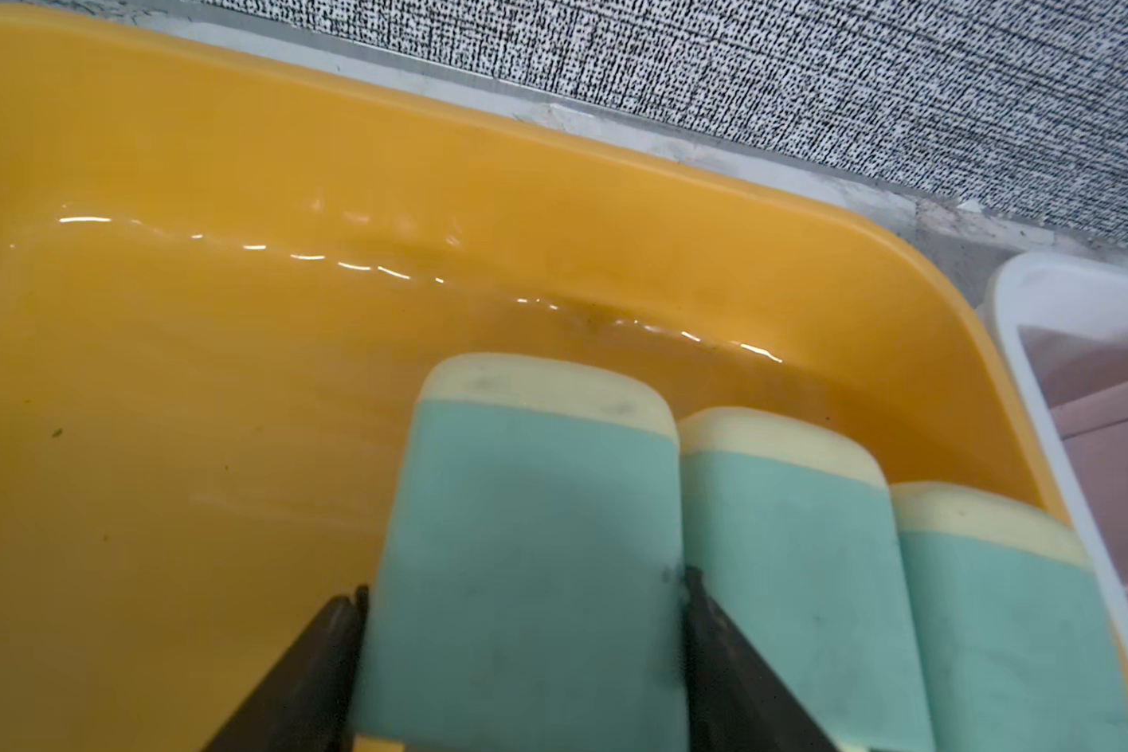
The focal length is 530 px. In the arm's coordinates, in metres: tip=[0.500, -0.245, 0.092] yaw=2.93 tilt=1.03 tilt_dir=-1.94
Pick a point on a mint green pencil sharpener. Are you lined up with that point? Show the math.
Mint green pencil sharpener: at (524, 542)
Where the gripper would land, going straight down: (512, 619)
Gap right in the picture ≈ -0.002 m
Gap up in the picture ≈ 0.010 m
Picture right, in the arm's axes = (cos(yaw), sin(yaw)) = (cos(2.93), sin(2.93)) = (-0.978, 0.210)
Picture up, in the arm's axes = (-sin(yaw), cos(yaw)) = (-0.210, -0.978)
Move = gap right × picture right + gap up × picture up = -0.002 × (-0.978, 0.210) + 0.010 × (-0.210, -0.978) = (0.000, -0.010) m
Goal = tip + move = (0.500, -0.245) + (0.000, -0.010) = (0.500, -0.255) m
Distance to move = √(0.000² + (-0.010)²) = 0.010 m
Lined up (within 0.02 m)? 0.010 < 0.02, so yes
